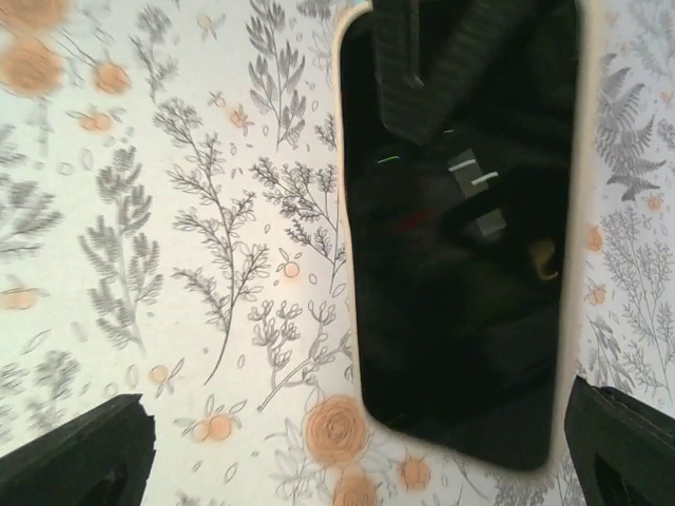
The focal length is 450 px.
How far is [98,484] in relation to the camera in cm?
8.3

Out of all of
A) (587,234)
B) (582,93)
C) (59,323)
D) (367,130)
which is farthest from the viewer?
(587,234)

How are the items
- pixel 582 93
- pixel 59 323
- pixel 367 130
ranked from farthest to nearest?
1. pixel 59 323
2. pixel 367 130
3. pixel 582 93

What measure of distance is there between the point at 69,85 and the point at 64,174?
0.050 meters

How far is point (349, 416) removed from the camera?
0.860 feet

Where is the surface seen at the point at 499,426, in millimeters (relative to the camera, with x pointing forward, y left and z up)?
(142, -52, -56)

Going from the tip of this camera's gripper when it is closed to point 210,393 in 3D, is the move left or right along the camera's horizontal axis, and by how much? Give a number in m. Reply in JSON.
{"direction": "left", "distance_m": 0.074}

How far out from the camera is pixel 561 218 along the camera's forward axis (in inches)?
4.51

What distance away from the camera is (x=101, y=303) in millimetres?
236

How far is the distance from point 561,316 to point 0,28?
29.9cm

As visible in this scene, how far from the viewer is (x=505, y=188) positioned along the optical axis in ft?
0.391

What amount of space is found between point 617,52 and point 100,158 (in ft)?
1.370

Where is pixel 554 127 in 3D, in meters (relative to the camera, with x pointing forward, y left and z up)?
(0.111, -0.055, 0.032)

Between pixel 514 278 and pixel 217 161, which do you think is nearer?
pixel 514 278

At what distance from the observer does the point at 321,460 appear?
0.832 feet

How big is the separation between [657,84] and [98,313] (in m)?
0.478

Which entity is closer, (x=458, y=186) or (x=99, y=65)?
(x=458, y=186)

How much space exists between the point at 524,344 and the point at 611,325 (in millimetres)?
256

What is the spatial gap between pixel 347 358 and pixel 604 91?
12.42 inches

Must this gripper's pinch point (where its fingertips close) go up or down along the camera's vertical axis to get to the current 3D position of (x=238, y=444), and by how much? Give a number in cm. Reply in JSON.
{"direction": "down", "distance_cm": 6.7}

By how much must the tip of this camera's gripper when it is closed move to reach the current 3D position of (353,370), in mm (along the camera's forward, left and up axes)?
(173, -3, -35)

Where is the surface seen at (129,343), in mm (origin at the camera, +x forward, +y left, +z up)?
(236, 106, -46)

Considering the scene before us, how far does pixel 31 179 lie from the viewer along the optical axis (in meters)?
0.236

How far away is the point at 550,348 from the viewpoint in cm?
12.6

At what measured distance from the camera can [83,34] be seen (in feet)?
0.839

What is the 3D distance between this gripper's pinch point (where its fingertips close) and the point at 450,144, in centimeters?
7.5

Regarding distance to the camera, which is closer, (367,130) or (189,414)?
(367,130)
